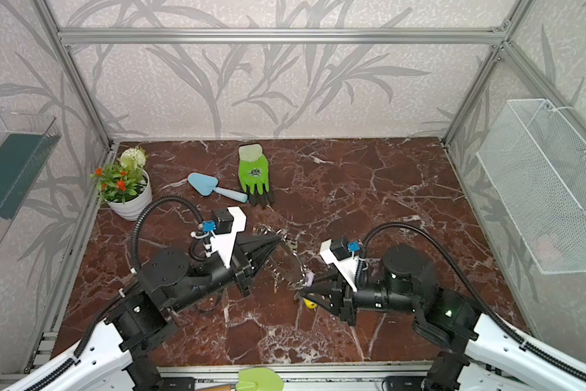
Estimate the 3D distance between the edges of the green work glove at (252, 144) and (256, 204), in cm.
22.6
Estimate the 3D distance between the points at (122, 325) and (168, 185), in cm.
62.8
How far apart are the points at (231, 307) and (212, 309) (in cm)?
4.5
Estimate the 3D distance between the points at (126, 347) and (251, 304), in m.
0.426
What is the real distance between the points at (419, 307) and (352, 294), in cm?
10.2
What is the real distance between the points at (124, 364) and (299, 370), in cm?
44.7
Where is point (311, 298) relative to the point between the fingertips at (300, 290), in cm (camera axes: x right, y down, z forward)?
1.8, 1.0, -1.7
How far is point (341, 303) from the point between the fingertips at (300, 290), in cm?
8.2
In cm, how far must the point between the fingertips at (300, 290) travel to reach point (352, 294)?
10.9
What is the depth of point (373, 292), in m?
0.606
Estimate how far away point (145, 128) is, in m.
1.235
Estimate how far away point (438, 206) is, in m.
1.065
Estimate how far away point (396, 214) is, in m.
1.049
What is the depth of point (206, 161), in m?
1.178
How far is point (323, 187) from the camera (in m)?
1.109
